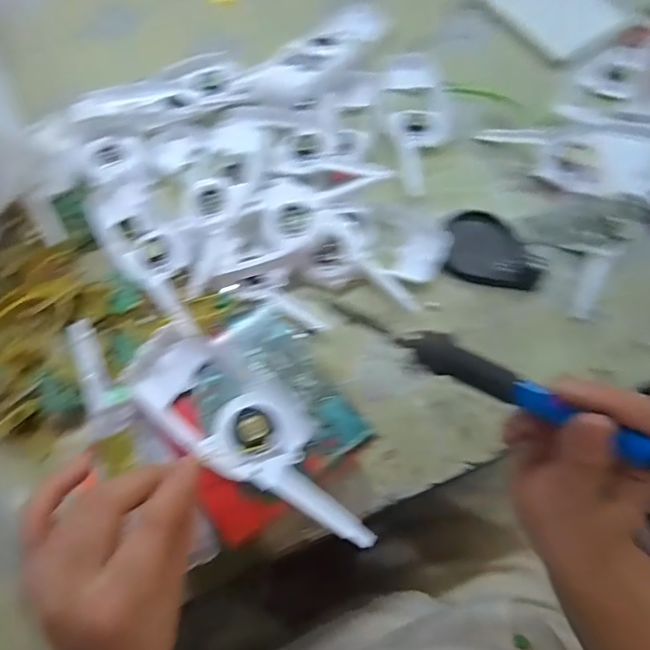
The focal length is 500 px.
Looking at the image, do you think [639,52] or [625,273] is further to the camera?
[639,52]

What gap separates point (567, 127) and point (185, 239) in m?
0.359

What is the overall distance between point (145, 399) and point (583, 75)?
52.5cm

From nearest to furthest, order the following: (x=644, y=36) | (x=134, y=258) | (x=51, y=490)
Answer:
(x=51, y=490)
(x=134, y=258)
(x=644, y=36)

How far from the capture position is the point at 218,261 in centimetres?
41.5

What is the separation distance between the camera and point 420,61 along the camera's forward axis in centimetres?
54.4

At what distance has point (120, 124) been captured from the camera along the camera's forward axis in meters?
0.470

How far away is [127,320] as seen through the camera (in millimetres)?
400

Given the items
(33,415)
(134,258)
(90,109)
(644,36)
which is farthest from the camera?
(644,36)

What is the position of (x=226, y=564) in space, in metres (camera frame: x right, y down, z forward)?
(-0.074, 0.178, 0.346)

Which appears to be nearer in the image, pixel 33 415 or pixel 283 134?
pixel 33 415

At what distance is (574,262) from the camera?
458mm

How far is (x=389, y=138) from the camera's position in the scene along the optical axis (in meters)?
0.493

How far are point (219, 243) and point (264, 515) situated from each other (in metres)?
0.234

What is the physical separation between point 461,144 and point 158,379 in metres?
0.375

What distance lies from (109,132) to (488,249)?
363 mm

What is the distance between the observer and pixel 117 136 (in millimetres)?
465

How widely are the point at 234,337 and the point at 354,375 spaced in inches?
4.75

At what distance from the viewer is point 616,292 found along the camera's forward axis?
1.441ft

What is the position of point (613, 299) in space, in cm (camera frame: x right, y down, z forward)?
(22.7, -1.7, 43.9)

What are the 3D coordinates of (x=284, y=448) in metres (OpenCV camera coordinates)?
(-0.025, 0.072, 0.283)

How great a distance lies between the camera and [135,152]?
46.5cm

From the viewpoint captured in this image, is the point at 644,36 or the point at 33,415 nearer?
the point at 33,415
